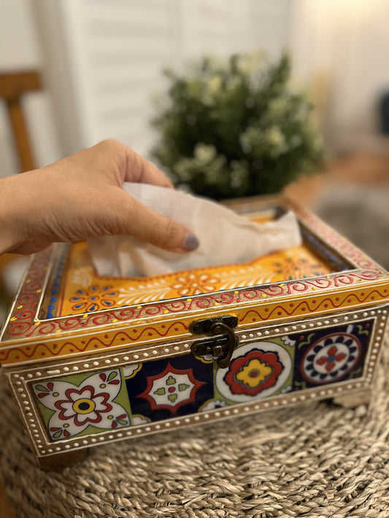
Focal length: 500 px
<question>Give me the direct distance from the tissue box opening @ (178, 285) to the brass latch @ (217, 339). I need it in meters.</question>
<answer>0.047 meters</answer>
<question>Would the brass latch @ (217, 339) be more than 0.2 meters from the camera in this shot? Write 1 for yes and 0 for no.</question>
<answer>1</answer>
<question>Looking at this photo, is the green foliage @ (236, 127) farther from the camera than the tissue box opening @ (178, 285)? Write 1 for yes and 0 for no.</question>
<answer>1</answer>
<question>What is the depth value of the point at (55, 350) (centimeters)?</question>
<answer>28.1 centimeters</answer>
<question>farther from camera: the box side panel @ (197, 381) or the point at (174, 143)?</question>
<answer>The point at (174, 143)</answer>
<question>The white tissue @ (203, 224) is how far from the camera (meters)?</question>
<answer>0.349 meters</answer>
